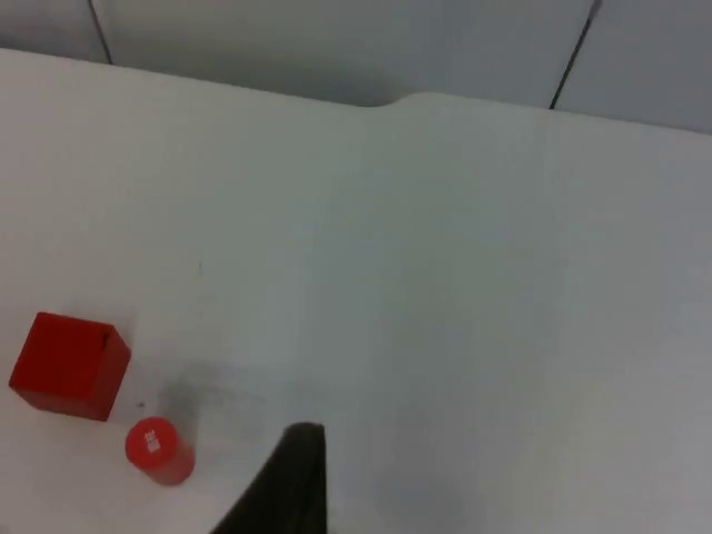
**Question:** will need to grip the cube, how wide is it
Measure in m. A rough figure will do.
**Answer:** 0.06 m or so.

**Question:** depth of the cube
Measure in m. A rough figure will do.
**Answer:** The camera is 0.41 m from the cube.

